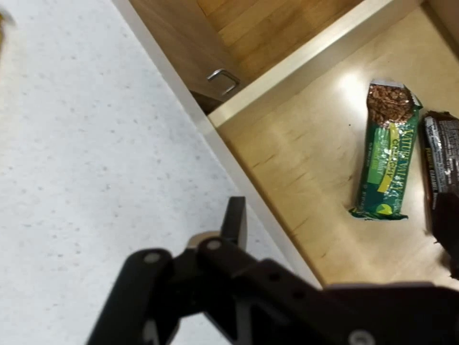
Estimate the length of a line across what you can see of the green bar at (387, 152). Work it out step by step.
True size ≈ 13.1 cm
Edge pixels: (377, 219), (398, 83)
Apparent size = √((398 - 377)² + (219 - 83)²) = 138 px
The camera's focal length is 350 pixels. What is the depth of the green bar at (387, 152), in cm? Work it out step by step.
Depth = focal length × true size / apparent size = 350 × 13.1 / 138 = 33.2 cm
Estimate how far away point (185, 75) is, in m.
0.34
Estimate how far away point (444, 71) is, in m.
0.34
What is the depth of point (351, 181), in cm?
36.0
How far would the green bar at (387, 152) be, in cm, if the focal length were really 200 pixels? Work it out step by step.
Depth = focal length × true size / apparent size = 200 × 13.1 / 138 = 19.0 cm
